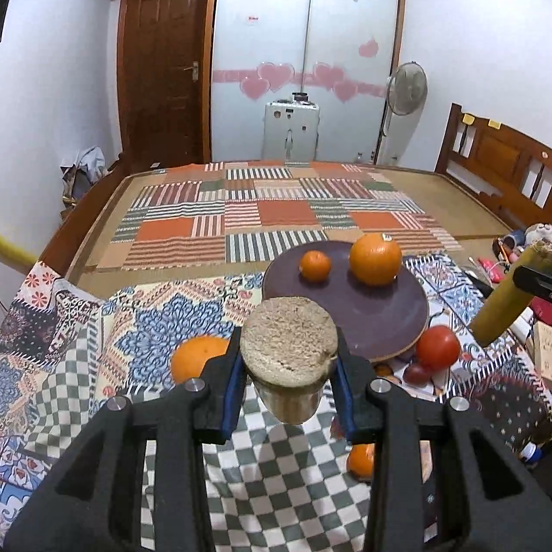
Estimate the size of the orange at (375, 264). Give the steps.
Real span ≈ 6.4 cm
Edge pixels: (375, 233), (375, 286)
Apparent span = 286 - 233 = 53 px
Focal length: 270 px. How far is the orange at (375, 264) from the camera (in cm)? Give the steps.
Depth = focal length × real span / apparent span = 270 × 6.4 / 53 = 32.6 cm
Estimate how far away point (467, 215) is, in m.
1.04
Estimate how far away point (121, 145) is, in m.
2.09
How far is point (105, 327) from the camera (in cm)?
26.5
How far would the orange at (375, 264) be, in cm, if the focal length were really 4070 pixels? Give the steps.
Depth = focal length × real span / apparent span = 4070 × 6.4 / 53 = 491.5 cm
